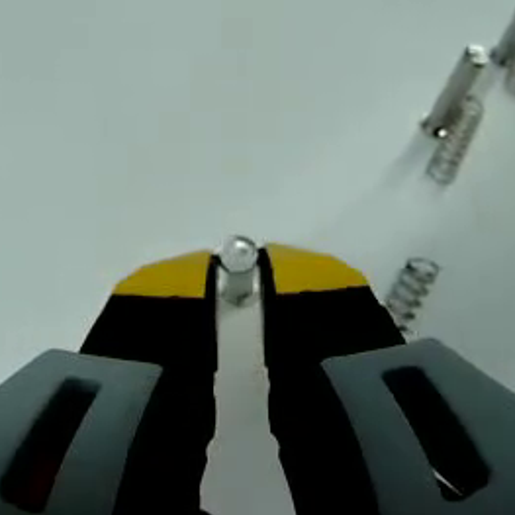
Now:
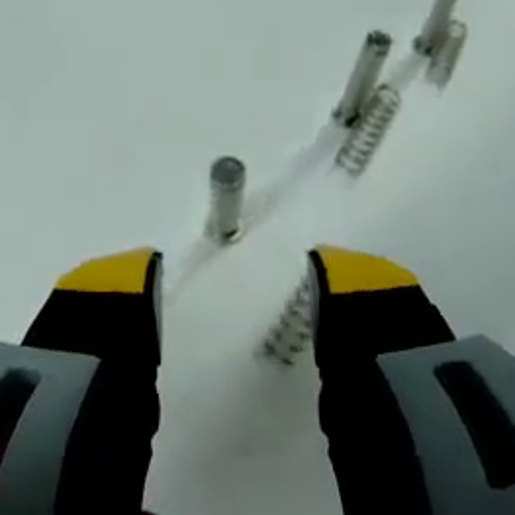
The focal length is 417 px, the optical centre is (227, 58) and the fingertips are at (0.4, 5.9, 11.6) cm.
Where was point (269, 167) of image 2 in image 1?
[361, 176]
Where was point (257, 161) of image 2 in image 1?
[347, 170]
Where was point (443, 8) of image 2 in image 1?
out of view
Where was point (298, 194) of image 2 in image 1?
[390, 204]
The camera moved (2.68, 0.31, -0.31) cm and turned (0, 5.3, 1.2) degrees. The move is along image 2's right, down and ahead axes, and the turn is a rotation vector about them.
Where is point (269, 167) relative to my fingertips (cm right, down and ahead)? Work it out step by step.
In image 1: (361, 176)
Lens distortion: too large to triangulate
Depth by eye ≈ 19.1 cm
Right of the camera = (x - centre x) · depth / focal length = (269 - 227) · 19.1 / 417 = 1.9 cm
Down from the camera = (y - centre y) · depth / focal length = (167 - 58) · 19.1 / 417 = 5.0 cm
From the fingertips = (right, down, depth) - fingertips = (1.9, 5.0, 19.1) - (0.4, 5.9, 11.6) = (1.5, -0.9, 7.5) cm
Between the fingers? no
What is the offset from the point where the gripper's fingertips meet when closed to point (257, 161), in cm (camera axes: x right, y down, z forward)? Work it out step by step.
In image 1: (347, 170)
Lens distortion: too large to triangulate
Depth by eye ≈ 19.4 cm
Right of the camera = (x - centre x) · depth / focal length = (257 - 227) · 19.4 / 417 = 1.4 cm
Down from the camera = (y - centre y) · depth / focal length = (161 - 58) · 19.4 / 417 = 4.8 cm
From the fingertips = (right, down, depth) - fingertips = (1.4, 4.8, 19.4) - (0.4, 5.9, 11.6) = (1.0, -1.1, 7.8) cm
Between the fingers? no
